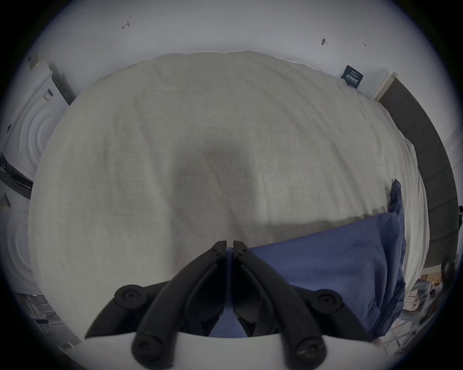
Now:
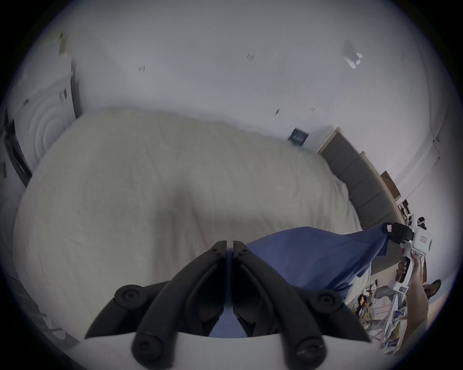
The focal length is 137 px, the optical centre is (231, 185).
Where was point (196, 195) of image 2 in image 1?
[226, 159]
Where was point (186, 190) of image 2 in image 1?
[202, 151]
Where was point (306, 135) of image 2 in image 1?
[360, 76]
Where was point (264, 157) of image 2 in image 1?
[327, 93]
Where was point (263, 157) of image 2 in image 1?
[325, 93]
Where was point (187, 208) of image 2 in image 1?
[207, 195]
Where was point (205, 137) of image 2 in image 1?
[231, 67]
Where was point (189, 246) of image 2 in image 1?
hidden
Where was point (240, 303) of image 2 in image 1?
on the gripper
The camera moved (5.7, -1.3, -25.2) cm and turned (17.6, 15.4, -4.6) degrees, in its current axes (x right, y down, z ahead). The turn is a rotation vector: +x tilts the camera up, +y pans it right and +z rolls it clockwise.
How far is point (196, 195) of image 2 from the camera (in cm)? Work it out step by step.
Same point in image 1: (226, 159)
Lens distortion: small
Corrected for the turn = (226, 159) rotated by (-17.6, -15.4, 4.6) degrees = (188, 200)
Disparity in x = 188 − 196 = -8 px, too small to triangulate
Depth ≈ 43.9 cm
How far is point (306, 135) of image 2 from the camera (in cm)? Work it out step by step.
Same point in image 1: (360, 76)
Lens distortion: too large to triangulate
Depth ≈ 105.2 cm
